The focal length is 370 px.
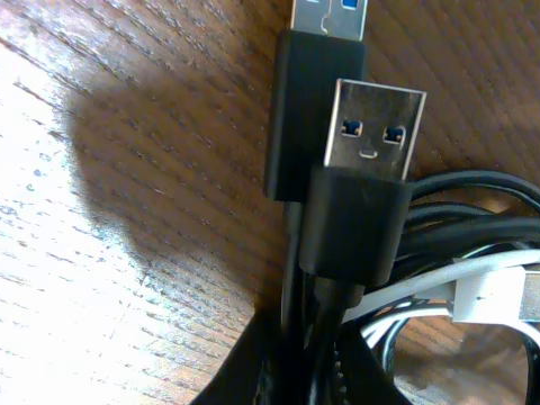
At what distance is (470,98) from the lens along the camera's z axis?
0.074 m

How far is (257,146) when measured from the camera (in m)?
0.072

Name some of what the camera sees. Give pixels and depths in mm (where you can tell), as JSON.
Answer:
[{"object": "cables", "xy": [480, 213]}, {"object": "white plug", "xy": [525, 295], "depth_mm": 61}]

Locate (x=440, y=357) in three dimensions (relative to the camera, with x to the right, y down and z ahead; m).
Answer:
(0.058, 0.053, 0.119)

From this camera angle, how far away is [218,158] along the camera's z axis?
0.236 feet

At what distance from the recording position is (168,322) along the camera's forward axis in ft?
0.297

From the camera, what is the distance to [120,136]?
0.220 ft

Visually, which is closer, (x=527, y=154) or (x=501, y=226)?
(x=501, y=226)

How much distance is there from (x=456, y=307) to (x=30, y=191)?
0.080m

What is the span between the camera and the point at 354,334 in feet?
0.254

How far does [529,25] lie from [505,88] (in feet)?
0.041

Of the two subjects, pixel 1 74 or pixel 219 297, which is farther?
pixel 219 297

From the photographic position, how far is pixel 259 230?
0.082 m

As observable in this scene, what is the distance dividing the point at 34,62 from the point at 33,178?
2.0cm

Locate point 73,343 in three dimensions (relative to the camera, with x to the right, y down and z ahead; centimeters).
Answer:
(-4.5, 3.3, 8.8)

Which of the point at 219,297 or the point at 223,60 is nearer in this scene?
the point at 223,60

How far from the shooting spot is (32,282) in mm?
78

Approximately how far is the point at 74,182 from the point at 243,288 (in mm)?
43
